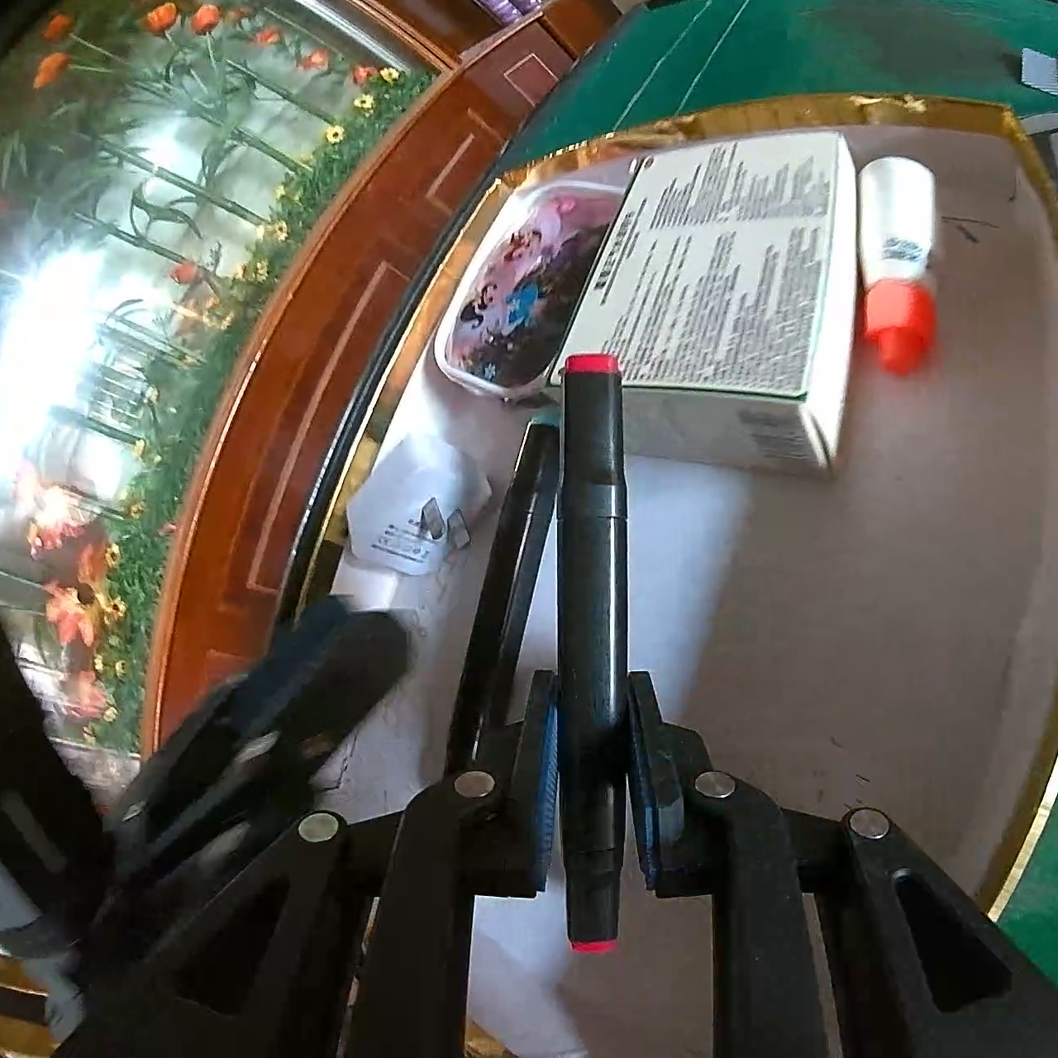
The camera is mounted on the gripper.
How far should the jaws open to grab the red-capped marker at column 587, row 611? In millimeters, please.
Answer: around 14 millimeters
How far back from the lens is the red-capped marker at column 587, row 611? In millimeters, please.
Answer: around 101 millimeters
